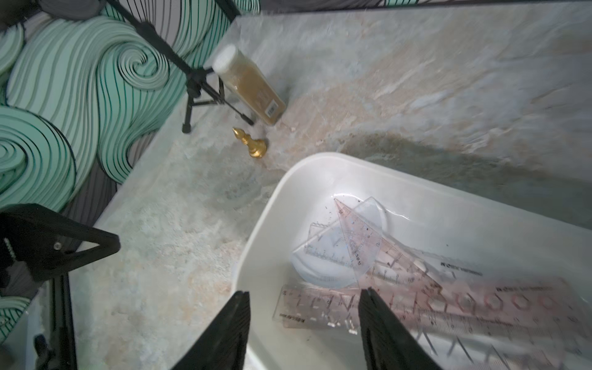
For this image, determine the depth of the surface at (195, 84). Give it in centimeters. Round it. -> 36
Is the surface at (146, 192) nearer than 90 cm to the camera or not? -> Yes.
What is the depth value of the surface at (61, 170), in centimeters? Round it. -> 48
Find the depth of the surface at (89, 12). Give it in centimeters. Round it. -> 42
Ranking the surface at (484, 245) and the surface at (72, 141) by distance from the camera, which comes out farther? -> surface at (72, 141)
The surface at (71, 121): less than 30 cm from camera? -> No.
